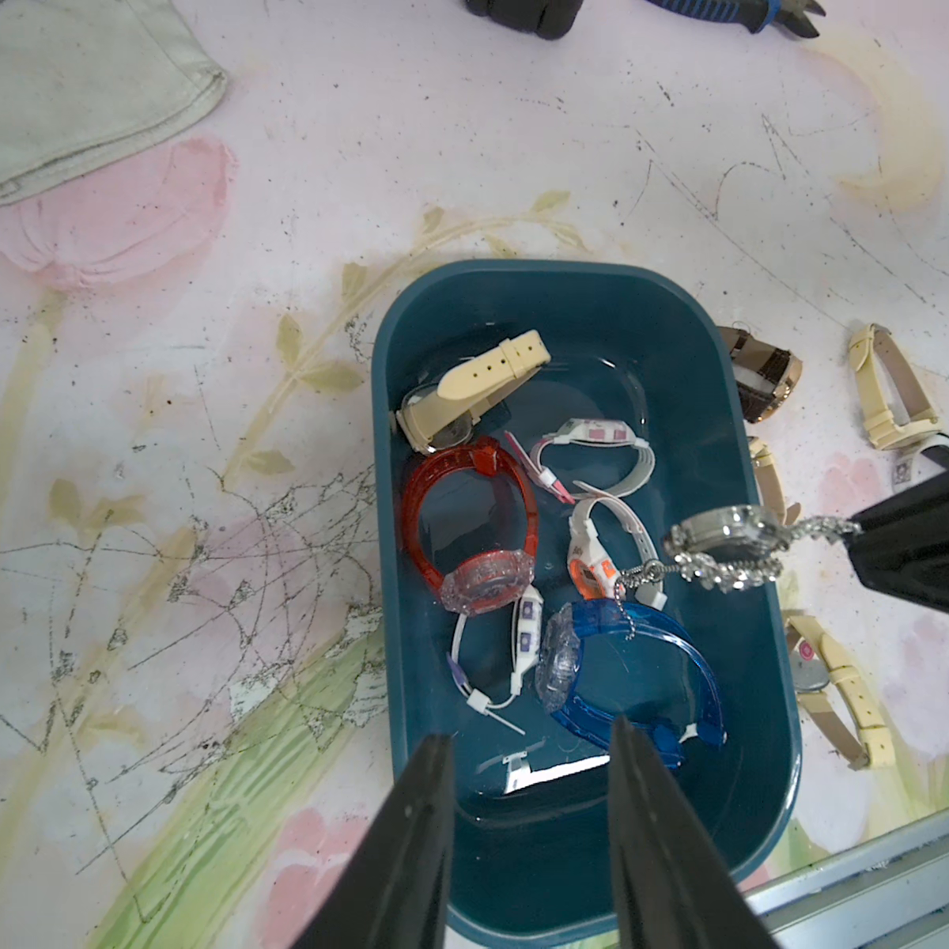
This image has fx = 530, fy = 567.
1. How far left or right should I steer the arm to line up with the red watch at (488, 581)?
1.8 centimeters to the left
2. Should the end effector go left or right so it's aligned with the brown leather watch at (767, 364)?
Options: right | left
right
3. Forward distance along the gripper's axis, fingertips to the red watch at (488, 581)?
Options: 5.2 centimeters | 11.3 centimeters
11.3 centimeters
4. What is the depth gap between the gripper fingertips and the brown leather watch at (767, 364), along the approach direction only?
Options: 25.5 centimeters | 14.2 centimeters | 45.8 centimeters
25.5 centimeters
